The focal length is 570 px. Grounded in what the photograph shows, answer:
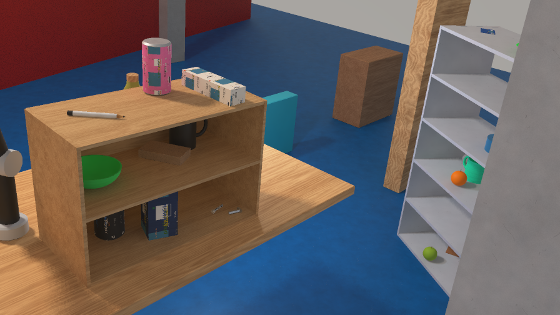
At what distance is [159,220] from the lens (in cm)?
132.3

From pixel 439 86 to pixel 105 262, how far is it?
1.610 m

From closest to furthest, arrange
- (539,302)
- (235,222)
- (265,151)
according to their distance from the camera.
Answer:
(539,302), (235,222), (265,151)

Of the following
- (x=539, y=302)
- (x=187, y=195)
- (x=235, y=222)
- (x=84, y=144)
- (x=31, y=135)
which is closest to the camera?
(x=539, y=302)

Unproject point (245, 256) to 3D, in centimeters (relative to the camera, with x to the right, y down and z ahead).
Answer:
(-14.5, 42.1, 240.5)

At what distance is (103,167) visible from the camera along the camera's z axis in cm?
127.9

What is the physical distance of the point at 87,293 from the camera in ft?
3.813

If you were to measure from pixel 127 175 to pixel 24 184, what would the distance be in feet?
1.396

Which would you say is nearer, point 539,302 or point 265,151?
point 539,302

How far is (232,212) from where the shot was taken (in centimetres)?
146.8

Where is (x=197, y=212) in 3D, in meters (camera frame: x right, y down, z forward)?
(-0.214, 0.143, 1.462)

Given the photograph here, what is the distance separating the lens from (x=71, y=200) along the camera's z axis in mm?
1119

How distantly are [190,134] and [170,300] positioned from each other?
36.92 inches

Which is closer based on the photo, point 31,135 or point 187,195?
point 31,135

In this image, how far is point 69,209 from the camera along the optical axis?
44.75 inches

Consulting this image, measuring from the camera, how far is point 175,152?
1362 mm

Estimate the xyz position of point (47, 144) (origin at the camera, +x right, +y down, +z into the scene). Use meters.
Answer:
(-0.468, -0.027, 1.136)

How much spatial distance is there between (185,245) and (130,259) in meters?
0.135

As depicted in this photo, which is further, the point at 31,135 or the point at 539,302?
the point at 31,135

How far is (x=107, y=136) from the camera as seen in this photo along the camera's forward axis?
3.587ft

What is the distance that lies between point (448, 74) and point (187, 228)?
1.410 m

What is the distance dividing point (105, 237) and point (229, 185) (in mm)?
366

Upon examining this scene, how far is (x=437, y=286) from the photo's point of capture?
2.332 metres
